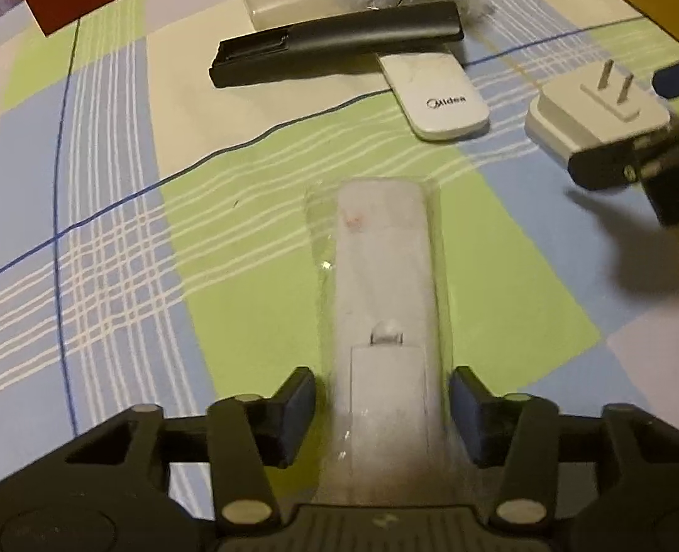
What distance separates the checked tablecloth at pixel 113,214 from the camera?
9.1 inches.

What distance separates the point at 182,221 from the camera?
8.7 inches.

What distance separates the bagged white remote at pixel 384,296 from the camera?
6.5 inches.

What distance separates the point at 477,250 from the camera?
7.5 inches.

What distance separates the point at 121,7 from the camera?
13.8 inches.

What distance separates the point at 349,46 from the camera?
9.5 inches.

